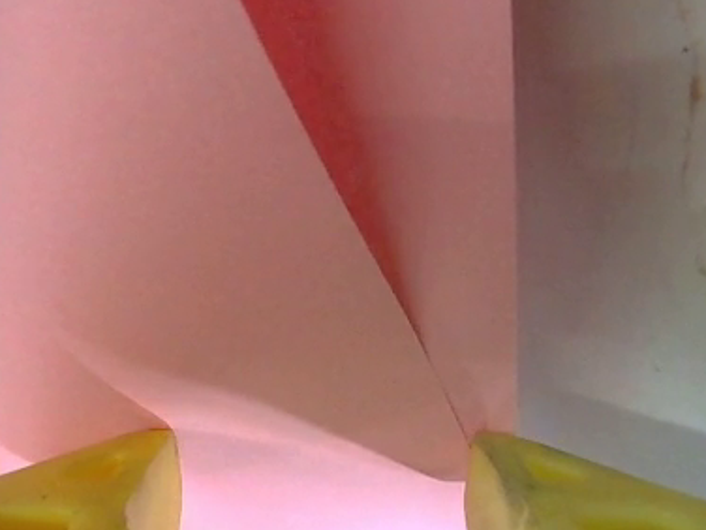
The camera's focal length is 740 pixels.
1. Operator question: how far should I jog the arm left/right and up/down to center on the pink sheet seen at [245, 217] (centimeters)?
1.0 cm left / 3.2 cm up
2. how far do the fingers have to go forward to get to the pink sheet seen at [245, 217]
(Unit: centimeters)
Around 0.8 cm
